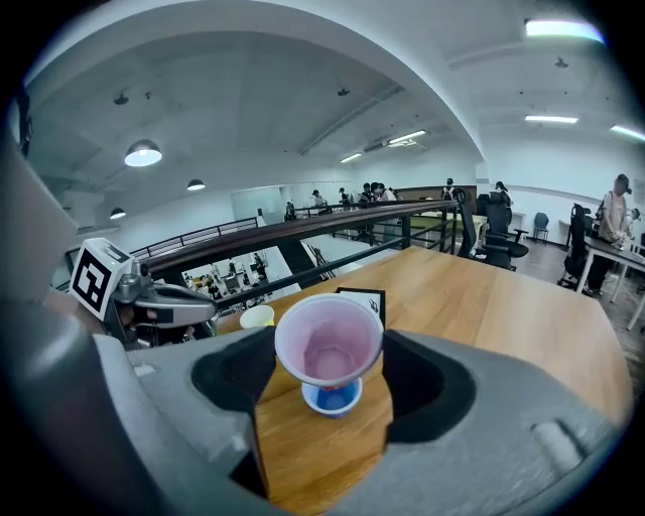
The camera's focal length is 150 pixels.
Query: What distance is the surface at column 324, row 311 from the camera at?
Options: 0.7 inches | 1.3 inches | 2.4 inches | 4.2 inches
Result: 4.2 inches
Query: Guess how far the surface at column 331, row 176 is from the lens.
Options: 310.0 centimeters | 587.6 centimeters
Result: 587.6 centimeters
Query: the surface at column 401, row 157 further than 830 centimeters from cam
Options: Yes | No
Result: No
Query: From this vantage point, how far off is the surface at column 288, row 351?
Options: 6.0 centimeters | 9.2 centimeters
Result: 9.2 centimeters
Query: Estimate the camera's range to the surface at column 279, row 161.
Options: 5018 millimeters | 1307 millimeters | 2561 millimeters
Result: 5018 millimeters
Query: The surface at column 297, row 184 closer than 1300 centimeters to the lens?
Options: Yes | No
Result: Yes
